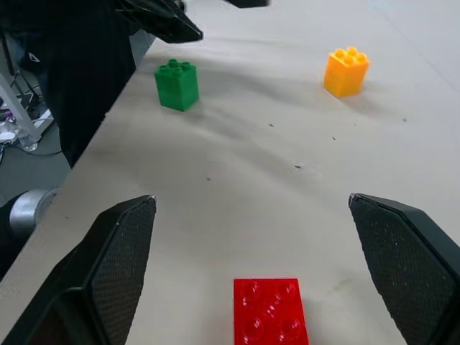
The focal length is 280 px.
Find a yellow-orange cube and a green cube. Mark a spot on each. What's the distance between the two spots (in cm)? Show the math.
Yellow-orange cube: at (347, 67), depth ≈ 28.5 cm
Green cube: at (176, 77), depth ≈ 26.8 cm
Gap across the image ≈ 17.0 cm
Depth gap = 28.5 - 26.8 = 1.7 cm
Distance = √(gap across the image² + depth gap²) = √(17.0² + 1.7²) = 17.1 cm
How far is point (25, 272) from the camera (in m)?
0.172
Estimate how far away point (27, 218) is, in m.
0.323
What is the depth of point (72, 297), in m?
0.056
